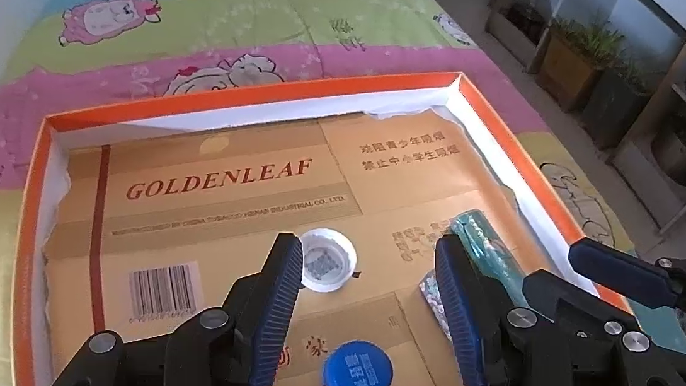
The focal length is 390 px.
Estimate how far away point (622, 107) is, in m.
1.091
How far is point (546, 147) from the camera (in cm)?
30.8
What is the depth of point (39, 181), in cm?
15.8
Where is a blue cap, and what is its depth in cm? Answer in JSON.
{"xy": [359, 369], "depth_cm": 14.7}
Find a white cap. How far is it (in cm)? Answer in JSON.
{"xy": [327, 252], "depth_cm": 18.4}
